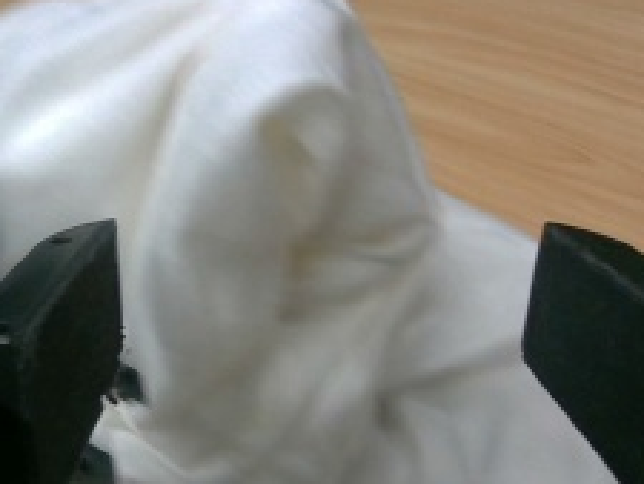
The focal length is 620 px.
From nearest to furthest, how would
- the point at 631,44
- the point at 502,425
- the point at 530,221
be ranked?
the point at 502,425 < the point at 530,221 < the point at 631,44

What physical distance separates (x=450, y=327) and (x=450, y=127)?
126mm

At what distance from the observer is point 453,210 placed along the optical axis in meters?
0.27

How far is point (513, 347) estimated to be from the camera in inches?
8.86

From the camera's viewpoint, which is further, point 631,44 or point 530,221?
point 631,44

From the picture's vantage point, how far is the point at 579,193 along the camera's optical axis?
0.905 feet

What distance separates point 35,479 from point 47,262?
0.091 feet

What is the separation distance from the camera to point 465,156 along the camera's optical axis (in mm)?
300

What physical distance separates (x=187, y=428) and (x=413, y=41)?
0.934 feet

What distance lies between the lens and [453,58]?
0.36 meters

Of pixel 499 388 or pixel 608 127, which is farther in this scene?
pixel 608 127

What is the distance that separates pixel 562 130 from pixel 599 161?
26 millimetres

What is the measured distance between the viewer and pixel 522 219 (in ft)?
0.88

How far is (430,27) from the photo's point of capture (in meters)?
0.38

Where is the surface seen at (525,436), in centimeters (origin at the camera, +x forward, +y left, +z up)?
(20.6, -6.4, -6.2)

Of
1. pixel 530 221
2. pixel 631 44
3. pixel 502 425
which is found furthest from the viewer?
pixel 631 44

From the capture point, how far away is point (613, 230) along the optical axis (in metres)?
0.26

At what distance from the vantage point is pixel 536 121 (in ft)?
1.02

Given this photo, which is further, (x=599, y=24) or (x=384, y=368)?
(x=599, y=24)

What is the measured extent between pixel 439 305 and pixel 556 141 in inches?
4.59

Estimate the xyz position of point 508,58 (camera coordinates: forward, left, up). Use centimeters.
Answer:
(34.9, -10.1, 10.0)

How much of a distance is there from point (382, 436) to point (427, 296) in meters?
0.06

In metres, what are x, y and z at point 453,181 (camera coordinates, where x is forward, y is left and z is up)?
(0.290, -0.059, 0.027)
